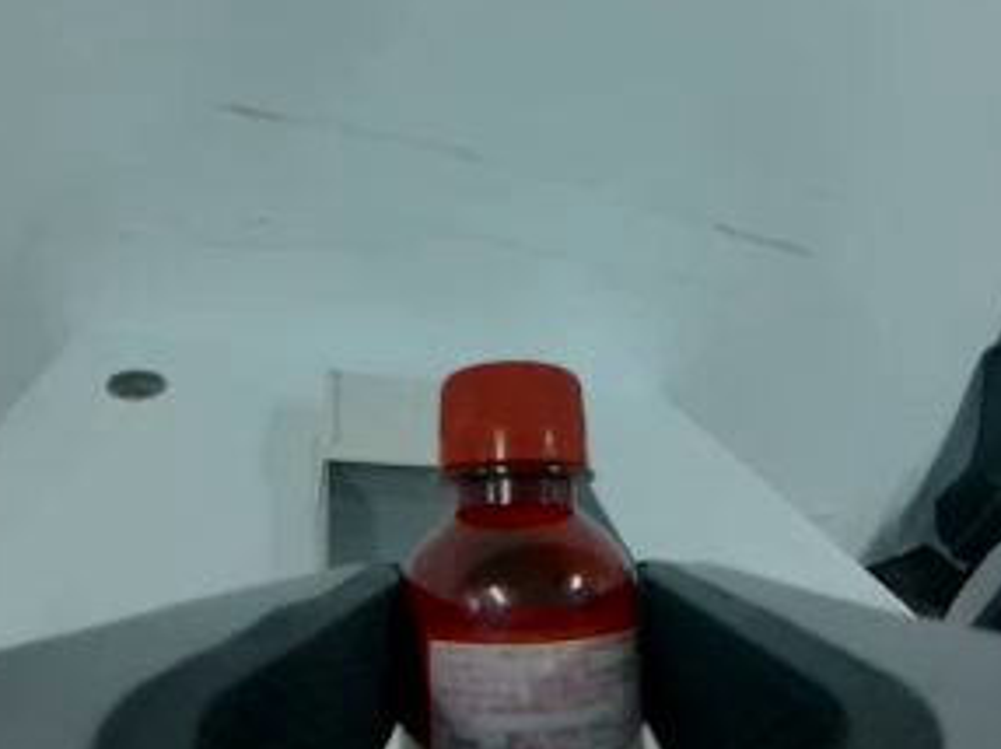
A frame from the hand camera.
<question>How far is the red cap seen at column 505, row 414 from the bottle seen at column 523, row 596? Roughly is fine.</question>
<answer>About 32 millimeters</answer>
<question>To pick up the red cap seen at column 505, row 414, how wide is it across? Roughly is fine.</question>
<answer>About 19 millimeters</answer>
<question>Longest side of the red cap seen at column 505, row 414 — how long? Roughly is fine.</question>
<answer>About 26 millimeters</answer>
<question>Please tell me the depth of the red cap seen at column 505, row 414 as seen from the camera. Roughly is fine.</question>
<answer>About 95 millimeters</answer>
